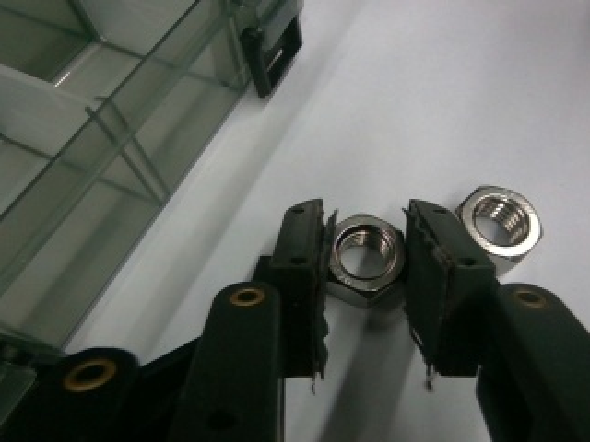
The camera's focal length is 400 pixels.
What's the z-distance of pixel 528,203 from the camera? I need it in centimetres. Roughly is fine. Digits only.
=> 10
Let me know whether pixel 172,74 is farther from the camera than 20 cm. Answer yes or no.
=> No.
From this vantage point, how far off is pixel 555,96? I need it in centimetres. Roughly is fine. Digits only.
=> 13
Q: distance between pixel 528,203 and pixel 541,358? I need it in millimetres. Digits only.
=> 60
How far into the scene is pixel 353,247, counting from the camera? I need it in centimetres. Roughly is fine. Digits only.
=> 10
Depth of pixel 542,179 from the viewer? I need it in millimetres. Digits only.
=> 117
